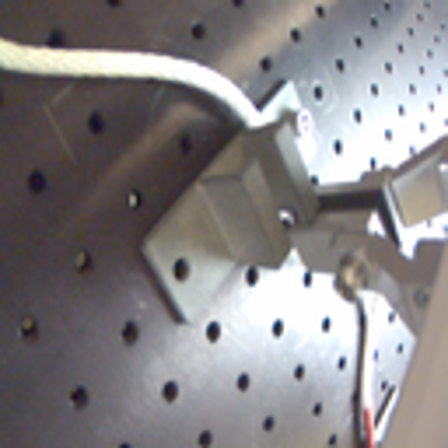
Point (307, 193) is 2.7 centimetres above the tabletop.
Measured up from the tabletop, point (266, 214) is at 2.7 centimetres.
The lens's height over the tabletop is 11.6 centimetres.
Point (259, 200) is 2.7 centimetres above the tabletop.
